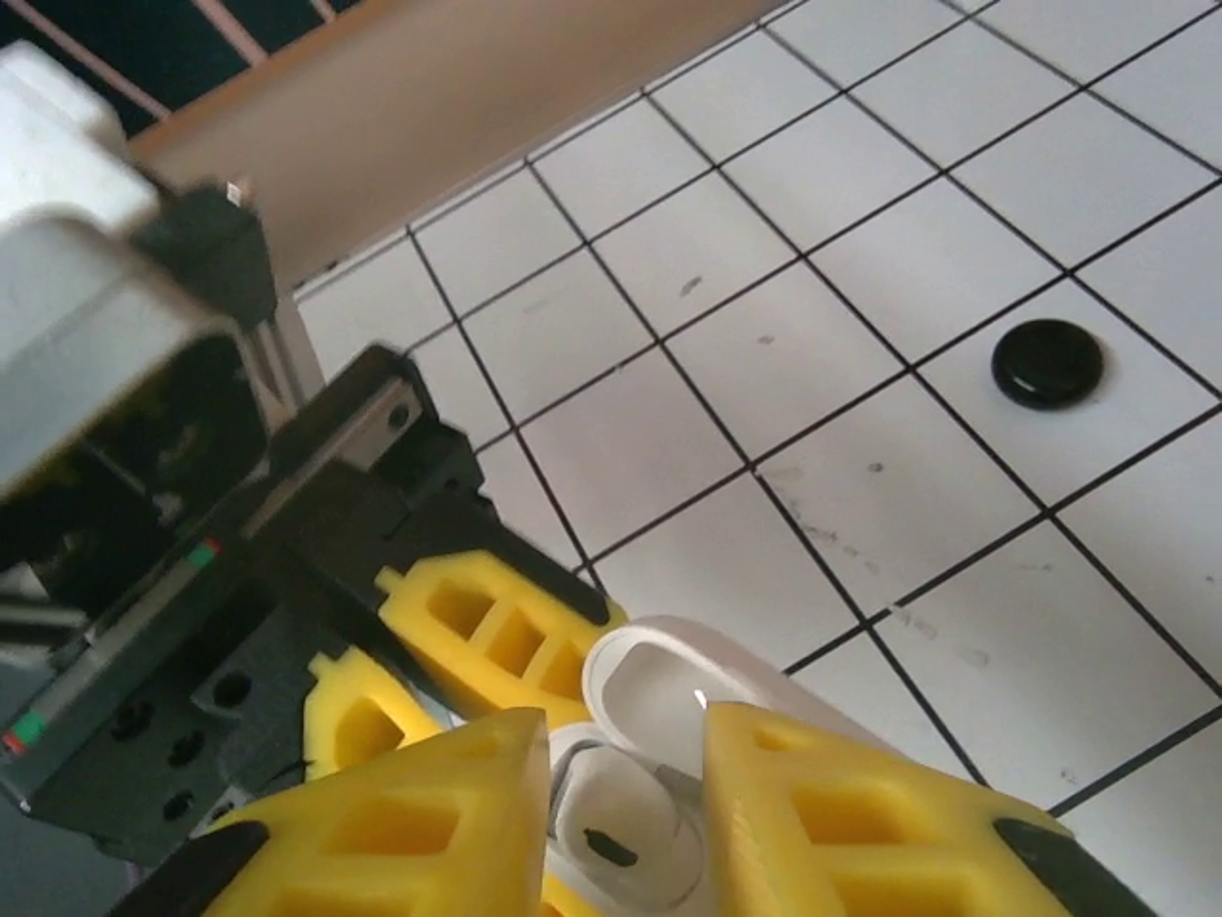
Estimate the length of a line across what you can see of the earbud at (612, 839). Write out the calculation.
Actual size: about 1.6 cm
Edges: (582, 870), (665, 788)
Size in the image = sqrt((665 - 582)^2 + (870 - 788)^2) = 117 px
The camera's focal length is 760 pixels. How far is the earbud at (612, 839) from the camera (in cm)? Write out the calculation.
Distance from the camera = focal length * actual size / size in the image = 760 * 1.6 / 117 = 10.4 cm
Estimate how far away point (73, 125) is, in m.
0.09
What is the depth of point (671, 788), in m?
0.11
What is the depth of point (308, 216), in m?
0.59
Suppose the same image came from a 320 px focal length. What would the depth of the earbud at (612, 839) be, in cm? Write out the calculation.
Distance from the camera = focal length * actual size / size in the image = 320 * 1.6 / 117 = 4.4 cm
